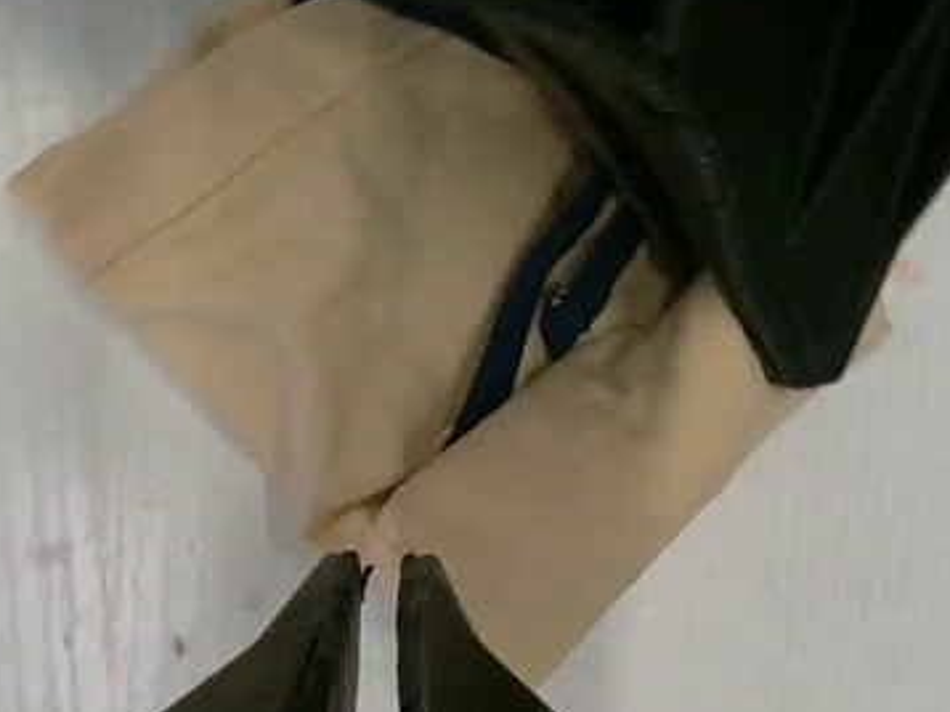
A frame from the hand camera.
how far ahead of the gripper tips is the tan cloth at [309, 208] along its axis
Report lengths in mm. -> 56
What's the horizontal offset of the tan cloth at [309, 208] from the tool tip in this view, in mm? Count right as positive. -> -13
